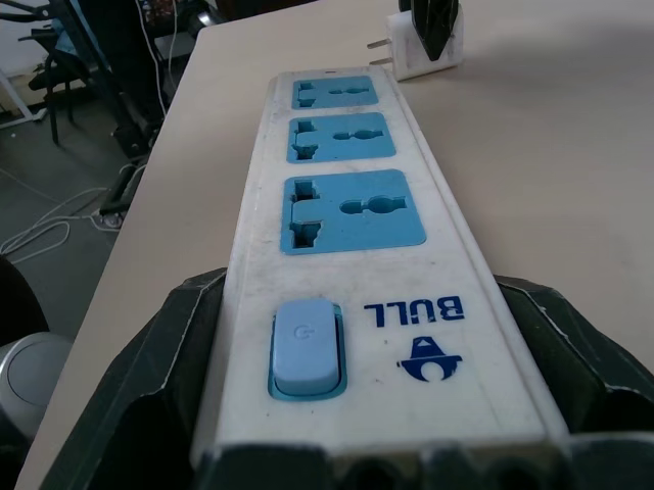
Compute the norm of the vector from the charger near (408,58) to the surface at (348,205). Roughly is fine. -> A straight line from the charger near (408,58) to the surface at (348,205) would be 8 in long.
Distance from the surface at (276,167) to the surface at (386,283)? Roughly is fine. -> distance from the surface at (386,283) to the surface at (276,167) is roughly 2 in
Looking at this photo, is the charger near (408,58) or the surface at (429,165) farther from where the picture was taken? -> Between the charger near (408,58) and the surface at (429,165), the one lying at greater depth is the charger near (408,58).
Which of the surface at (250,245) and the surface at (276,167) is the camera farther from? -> Comparing the surface at (250,245) with the surface at (276,167), the object at greater depth is the surface at (276,167).
